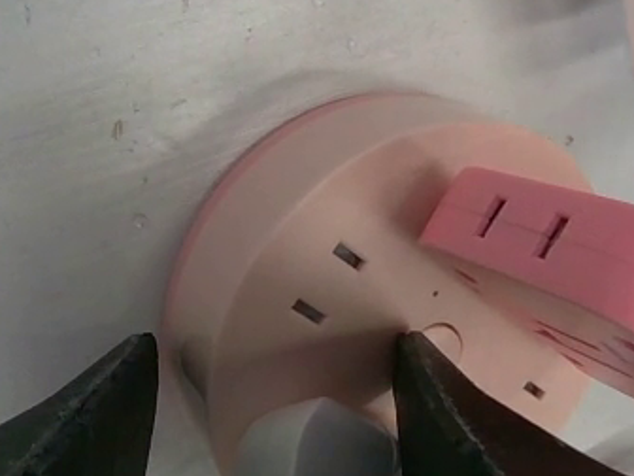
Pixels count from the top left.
Query: Could you work out the 3D offset from the gripper's fingertips to the pink socket? Three numbers please, in centimeters, along the camera axes: x forward, y left, z up.
Result: (-1.2, -0.9, 0.4)
